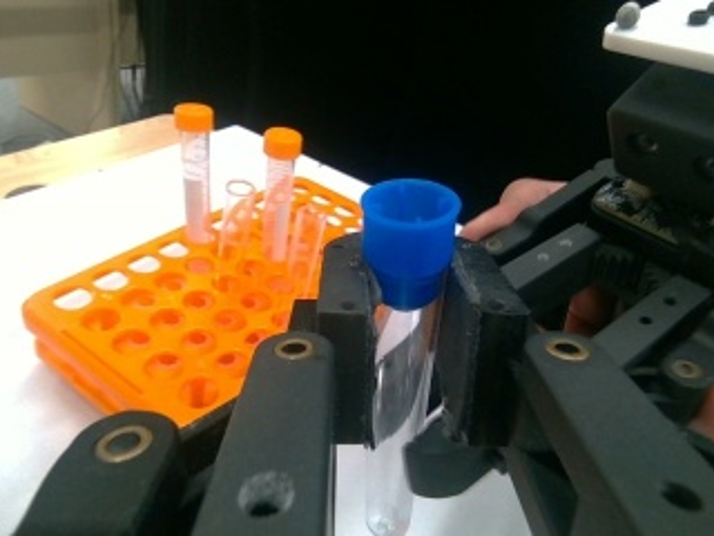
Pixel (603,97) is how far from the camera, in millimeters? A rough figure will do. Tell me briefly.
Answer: Somewhere near 878 mm.
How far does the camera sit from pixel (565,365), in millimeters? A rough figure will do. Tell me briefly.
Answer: Depth: 68 mm.
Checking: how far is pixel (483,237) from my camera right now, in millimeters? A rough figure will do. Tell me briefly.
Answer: Estimated at 166 mm.
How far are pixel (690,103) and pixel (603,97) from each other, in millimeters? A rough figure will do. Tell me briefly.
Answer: Around 887 mm, point to point.
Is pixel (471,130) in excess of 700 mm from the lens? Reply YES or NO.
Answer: YES
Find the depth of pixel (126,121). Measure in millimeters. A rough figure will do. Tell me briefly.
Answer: Close to 1698 mm.
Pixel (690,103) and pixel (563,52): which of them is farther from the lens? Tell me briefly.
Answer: Pixel (563,52) is deeper.
